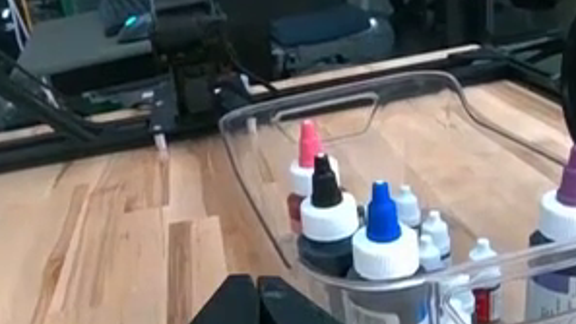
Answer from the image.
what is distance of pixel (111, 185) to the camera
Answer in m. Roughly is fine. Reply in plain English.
The estimated depth of pixel (111, 185) from the camera is 0.64 m.
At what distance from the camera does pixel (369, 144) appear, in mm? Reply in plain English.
The depth of pixel (369, 144) is 653 mm.
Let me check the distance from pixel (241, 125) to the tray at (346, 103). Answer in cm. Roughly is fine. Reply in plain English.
The real-world distance between pixel (241, 125) and the tray at (346, 103) is approximately 13 cm.
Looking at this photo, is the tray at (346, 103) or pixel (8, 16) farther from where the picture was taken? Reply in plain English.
Between the tray at (346, 103) and pixel (8, 16), the greater distance from the camera belongs to pixel (8, 16).
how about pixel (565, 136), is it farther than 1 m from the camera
no
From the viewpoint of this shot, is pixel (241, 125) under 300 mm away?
no
